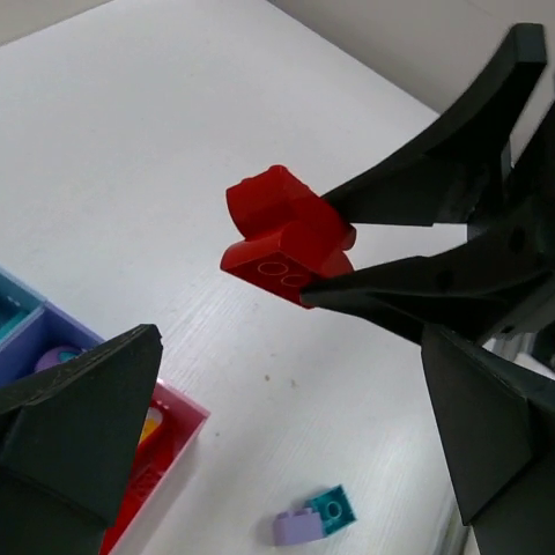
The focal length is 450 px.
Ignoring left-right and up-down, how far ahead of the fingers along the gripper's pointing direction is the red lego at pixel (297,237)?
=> ~50 mm
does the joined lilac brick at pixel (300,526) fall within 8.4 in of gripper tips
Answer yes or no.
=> No
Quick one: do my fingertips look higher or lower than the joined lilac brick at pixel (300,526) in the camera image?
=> Higher
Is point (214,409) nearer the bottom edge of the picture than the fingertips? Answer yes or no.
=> Yes
